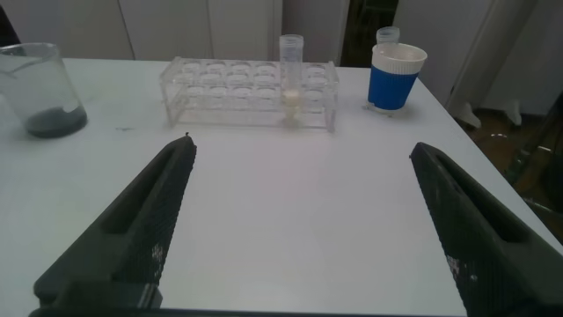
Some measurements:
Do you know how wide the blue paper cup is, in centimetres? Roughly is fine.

Approx. 6 centimeters.

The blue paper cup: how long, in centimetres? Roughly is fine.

Approx. 10 centimeters.

